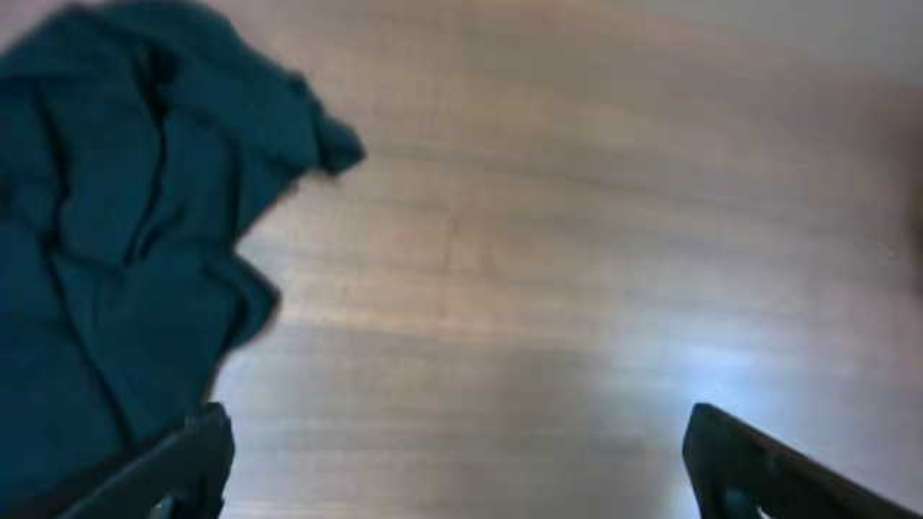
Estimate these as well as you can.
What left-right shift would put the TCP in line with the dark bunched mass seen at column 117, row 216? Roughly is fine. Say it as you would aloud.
left twenty-three centimetres

